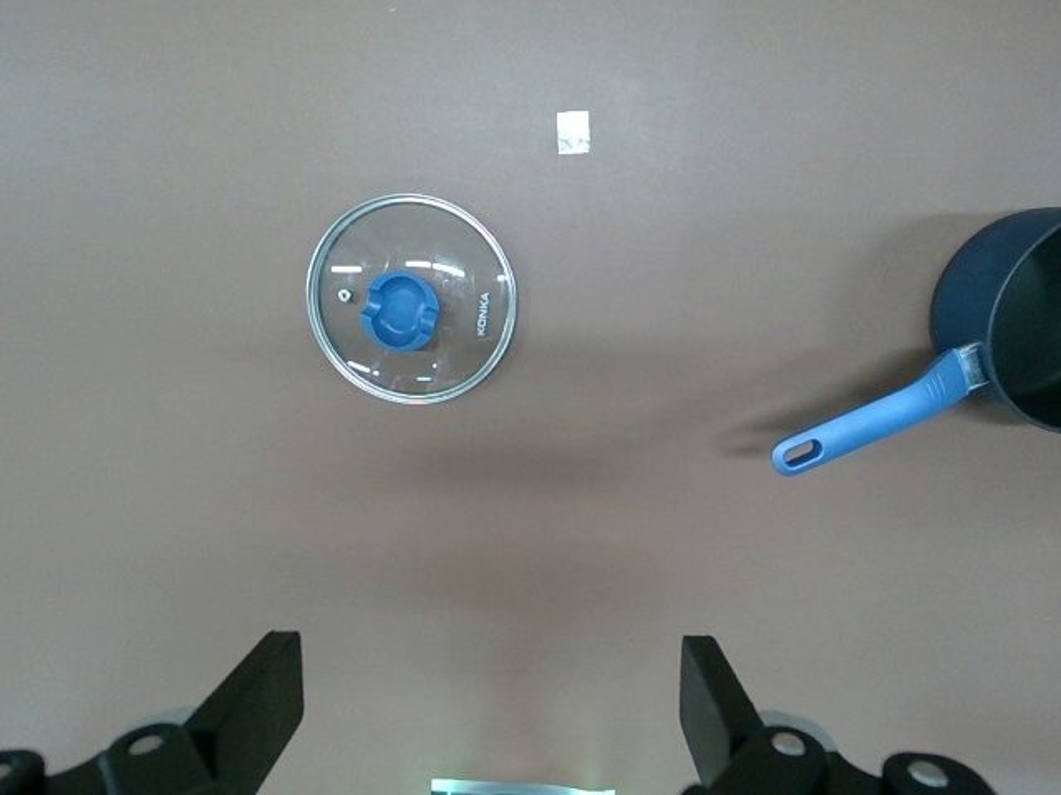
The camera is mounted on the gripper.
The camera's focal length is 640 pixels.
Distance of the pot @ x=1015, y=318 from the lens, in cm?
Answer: 52.4 centimetres
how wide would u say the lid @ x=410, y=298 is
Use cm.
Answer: 16.8 centimetres
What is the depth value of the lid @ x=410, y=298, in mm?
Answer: 482 millimetres
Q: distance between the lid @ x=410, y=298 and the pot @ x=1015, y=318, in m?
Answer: 0.491 metres
